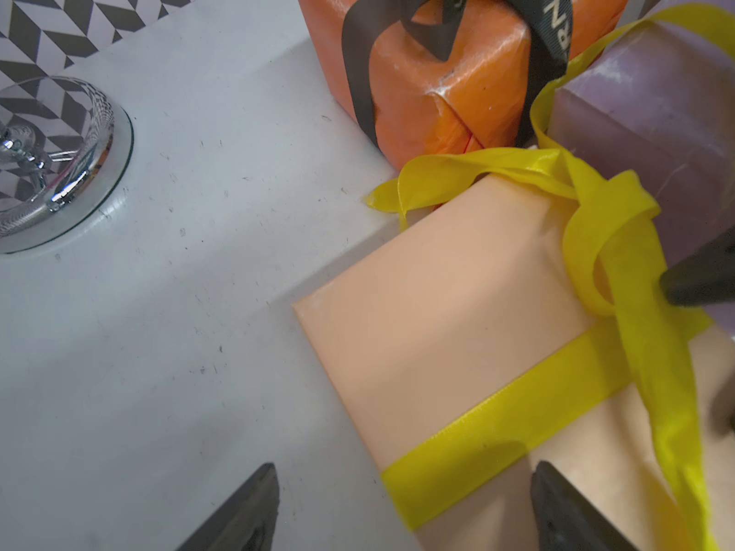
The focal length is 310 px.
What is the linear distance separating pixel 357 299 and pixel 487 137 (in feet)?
0.374

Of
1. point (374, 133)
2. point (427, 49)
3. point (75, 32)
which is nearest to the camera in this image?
point (427, 49)

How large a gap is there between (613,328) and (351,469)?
13.3 cm

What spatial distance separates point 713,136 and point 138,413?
0.996 feet

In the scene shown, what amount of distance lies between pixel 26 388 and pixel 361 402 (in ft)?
0.759

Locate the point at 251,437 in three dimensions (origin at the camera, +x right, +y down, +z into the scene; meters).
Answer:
(-0.063, 0.084, 0.170)

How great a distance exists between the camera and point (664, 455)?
0.273 ft

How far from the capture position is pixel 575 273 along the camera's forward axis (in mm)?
109

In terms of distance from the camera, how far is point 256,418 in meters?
0.173

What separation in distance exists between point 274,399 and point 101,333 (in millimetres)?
129

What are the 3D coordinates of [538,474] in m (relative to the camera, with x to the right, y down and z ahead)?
(0.047, 0.052, 0.081)

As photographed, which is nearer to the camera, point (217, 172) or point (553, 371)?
point (553, 371)

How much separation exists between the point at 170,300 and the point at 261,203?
8.6 cm

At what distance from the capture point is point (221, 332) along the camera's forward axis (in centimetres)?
19.6

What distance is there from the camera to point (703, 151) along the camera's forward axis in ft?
0.366

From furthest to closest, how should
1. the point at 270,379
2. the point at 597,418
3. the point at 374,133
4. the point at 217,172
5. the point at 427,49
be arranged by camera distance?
the point at 217,172 → the point at 374,133 → the point at 270,379 → the point at 427,49 → the point at 597,418

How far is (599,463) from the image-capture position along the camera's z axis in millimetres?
93

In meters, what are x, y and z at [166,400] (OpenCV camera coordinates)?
(-0.118, 0.070, 0.185)

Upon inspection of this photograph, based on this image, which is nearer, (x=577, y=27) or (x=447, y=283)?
(x=447, y=283)

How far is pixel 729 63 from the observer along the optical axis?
12.0cm

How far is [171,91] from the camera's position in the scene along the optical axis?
0.942 feet

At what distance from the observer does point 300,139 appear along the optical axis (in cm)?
24.2

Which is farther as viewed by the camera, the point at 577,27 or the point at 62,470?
the point at 62,470
